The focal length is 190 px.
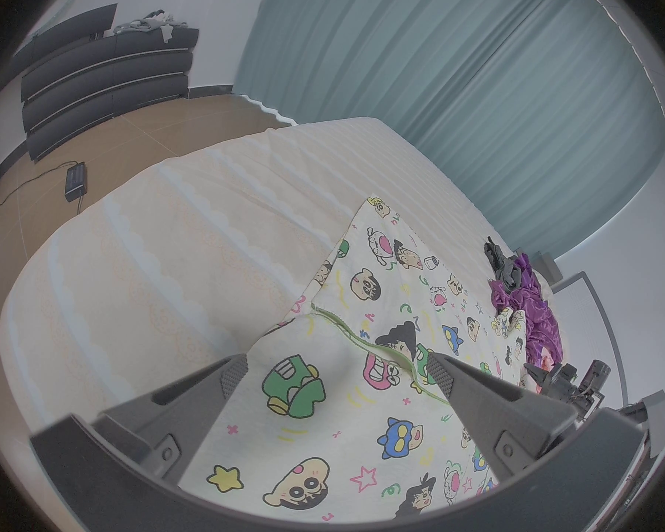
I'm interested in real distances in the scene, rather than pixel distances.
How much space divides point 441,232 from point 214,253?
1.511 ft

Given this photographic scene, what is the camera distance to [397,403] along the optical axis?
152 millimetres

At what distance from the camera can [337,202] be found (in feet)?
0.920

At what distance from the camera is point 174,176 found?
6.75 inches

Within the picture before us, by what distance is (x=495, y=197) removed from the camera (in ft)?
3.680

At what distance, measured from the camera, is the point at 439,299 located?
271mm

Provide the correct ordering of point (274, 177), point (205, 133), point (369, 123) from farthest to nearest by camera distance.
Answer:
1. point (205, 133)
2. point (369, 123)
3. point (274, 177)

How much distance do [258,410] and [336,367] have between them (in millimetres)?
68

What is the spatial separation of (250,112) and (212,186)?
1.649 metres

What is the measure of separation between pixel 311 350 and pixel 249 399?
2.30 inches

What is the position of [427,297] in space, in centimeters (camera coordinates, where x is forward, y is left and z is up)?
(25.2, -13.4, -4.5)

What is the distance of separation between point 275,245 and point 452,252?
0.392 metres

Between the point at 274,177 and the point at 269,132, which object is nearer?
the point at 274,177

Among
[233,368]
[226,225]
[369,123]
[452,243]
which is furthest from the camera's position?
[369,123]

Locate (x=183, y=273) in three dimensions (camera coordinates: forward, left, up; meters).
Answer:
(0.134, 0.122, -0.007)

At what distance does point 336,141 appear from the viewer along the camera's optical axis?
16.55 inches

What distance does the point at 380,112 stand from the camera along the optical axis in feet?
3.597

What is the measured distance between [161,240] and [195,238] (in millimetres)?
32

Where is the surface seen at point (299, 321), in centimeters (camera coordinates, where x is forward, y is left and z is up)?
(15.1, 2.7, -4.5)

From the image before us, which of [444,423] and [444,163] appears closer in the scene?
[444,423]

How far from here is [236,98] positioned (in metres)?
1.285

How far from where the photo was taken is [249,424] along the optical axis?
0.099 m

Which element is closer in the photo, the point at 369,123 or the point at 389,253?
the point at 389,253
